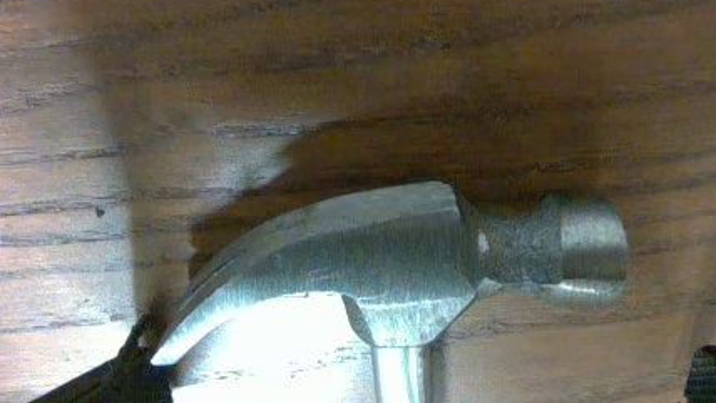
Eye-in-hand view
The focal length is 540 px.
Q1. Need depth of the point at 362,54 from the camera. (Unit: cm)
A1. about 7.4 cm

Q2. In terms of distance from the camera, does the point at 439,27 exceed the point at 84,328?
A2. no

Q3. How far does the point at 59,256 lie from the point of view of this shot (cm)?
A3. about 9.3 cm

